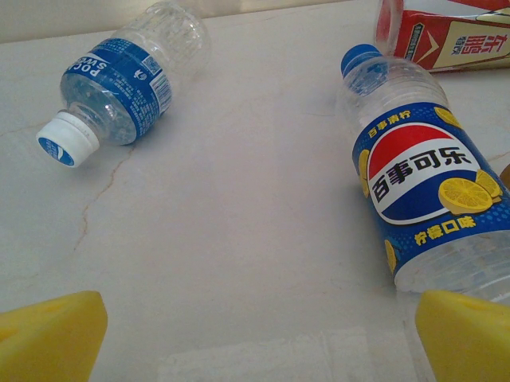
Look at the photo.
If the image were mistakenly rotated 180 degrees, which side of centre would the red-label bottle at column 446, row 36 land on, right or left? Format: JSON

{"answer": "left"}

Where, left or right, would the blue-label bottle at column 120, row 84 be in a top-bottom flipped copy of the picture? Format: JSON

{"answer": "left"}

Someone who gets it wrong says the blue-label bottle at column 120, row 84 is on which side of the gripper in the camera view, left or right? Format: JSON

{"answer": "right"}

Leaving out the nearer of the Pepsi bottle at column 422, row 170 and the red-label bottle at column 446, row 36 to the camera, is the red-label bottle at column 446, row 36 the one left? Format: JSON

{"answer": "yes"}

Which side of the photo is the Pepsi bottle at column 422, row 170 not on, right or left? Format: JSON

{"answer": "left"}

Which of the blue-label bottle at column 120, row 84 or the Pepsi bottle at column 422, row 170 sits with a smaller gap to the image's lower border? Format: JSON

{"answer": "the Pepsi bottle"}

